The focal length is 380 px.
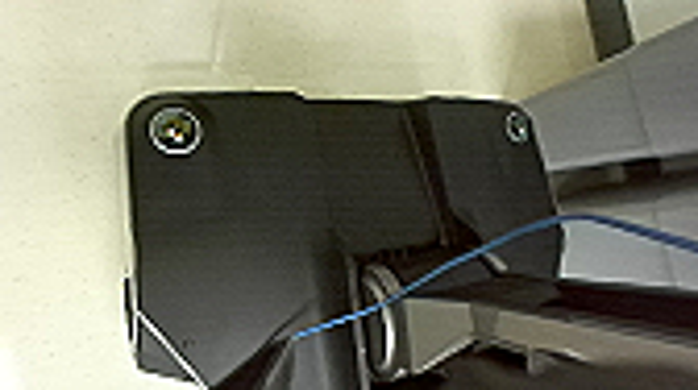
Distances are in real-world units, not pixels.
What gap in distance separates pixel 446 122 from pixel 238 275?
38.7 centimetres

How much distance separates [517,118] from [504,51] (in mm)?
540

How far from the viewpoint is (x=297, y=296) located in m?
0.434

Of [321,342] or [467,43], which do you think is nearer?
[321,342]

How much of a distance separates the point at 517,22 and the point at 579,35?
10.98 inches

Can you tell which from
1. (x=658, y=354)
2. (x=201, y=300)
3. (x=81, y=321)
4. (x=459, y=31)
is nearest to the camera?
(x=658, y=354)

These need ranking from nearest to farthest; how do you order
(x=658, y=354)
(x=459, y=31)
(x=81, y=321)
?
1. (x=658, y=354)
2. (x=81, y=321)
3. (x=459, y=31)

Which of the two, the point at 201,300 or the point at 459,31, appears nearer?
the point at 201,300

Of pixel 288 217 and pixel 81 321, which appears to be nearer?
pixel 288 217

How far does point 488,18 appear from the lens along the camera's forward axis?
42.27 inches

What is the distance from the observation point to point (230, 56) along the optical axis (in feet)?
2.465

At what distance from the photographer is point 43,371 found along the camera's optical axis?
56.5 cm

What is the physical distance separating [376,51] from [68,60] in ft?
2.014

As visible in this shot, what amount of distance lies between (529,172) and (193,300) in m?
0.559

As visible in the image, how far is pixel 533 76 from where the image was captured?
112.1cm

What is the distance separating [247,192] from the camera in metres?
0.448

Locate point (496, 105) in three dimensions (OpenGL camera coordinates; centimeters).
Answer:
(25.4, 15.3, -65.0)

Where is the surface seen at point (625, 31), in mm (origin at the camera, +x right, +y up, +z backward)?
(846, 501, -1153)

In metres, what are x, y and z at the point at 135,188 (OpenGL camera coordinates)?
(-0.229, 0.006, -0.405)

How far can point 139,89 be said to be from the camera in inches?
26.54

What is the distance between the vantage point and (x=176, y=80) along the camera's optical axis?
0.702 m

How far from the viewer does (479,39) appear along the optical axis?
1.051m

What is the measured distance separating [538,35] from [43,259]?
1.333 m
